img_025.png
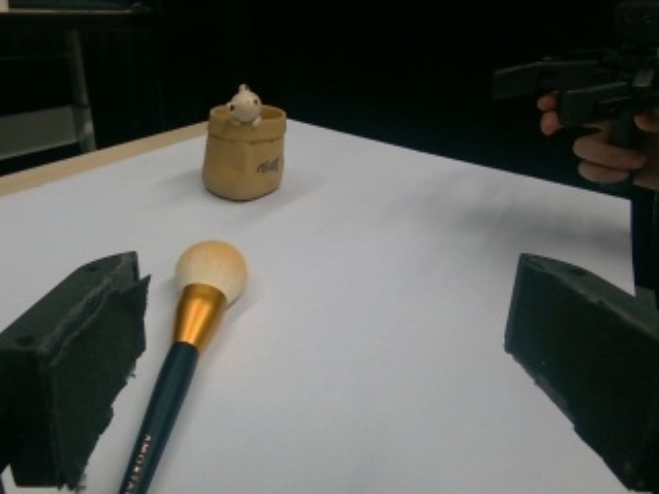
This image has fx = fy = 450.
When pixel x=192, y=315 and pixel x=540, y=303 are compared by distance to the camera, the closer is pixel x=540, y=303.
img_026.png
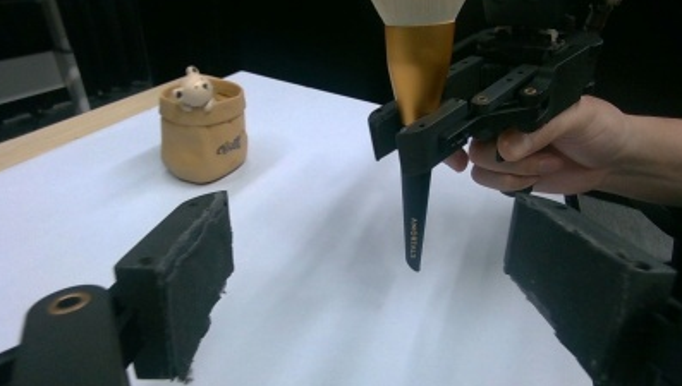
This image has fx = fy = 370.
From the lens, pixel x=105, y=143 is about 40.1 cm away.
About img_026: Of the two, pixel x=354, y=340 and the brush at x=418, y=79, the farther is pixel x=354, y=340.
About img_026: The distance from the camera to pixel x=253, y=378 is 21.1 cm.
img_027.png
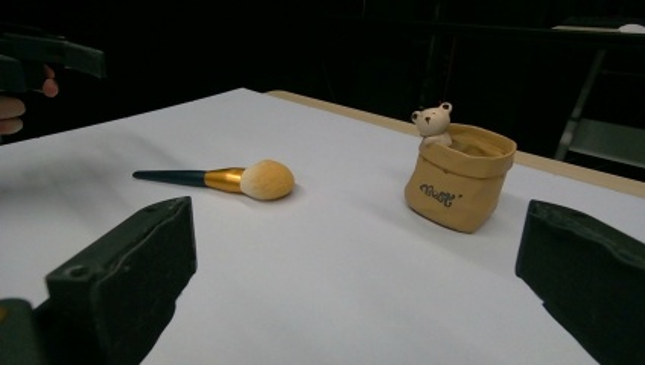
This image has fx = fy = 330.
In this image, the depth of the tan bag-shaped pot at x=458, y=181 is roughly 27.5 cm.
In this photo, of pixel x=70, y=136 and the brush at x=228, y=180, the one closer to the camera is the brush at x=228, y=180.
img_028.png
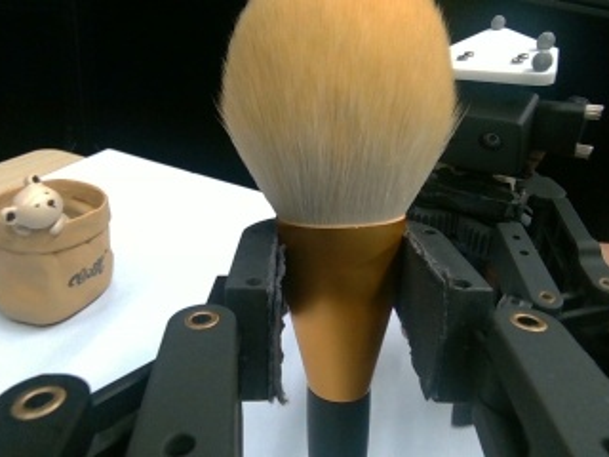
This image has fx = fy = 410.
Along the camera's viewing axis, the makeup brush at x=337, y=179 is 7.4 cm out.
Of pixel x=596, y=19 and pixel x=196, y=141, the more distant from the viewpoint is pixel x=196, y=141.
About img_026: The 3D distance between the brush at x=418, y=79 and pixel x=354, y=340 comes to 16.2 cm.
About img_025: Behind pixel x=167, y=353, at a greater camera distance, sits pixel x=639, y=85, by 9.2 cm.
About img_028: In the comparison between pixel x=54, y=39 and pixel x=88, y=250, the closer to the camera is pixel x=88, y=250.
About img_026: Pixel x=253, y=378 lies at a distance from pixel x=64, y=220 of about 21.4 cm.
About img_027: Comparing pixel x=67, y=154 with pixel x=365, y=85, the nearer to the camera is pixel x=67, y=154.
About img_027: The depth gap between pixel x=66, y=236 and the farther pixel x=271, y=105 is 32.3 cm.
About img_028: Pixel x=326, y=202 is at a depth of 7.7 cm.
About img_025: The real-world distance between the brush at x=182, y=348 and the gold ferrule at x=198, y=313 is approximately 2.6 cm.
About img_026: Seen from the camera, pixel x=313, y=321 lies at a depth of 24.6 cm.
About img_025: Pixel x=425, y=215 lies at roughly 45.4 cm from the camera.
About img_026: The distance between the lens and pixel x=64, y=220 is 30.0 cm.
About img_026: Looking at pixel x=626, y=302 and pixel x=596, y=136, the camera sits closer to pixel x=626, y=302.
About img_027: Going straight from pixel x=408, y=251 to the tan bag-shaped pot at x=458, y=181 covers 7.2 cm.
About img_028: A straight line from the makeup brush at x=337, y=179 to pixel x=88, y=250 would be 26.7 cm long.
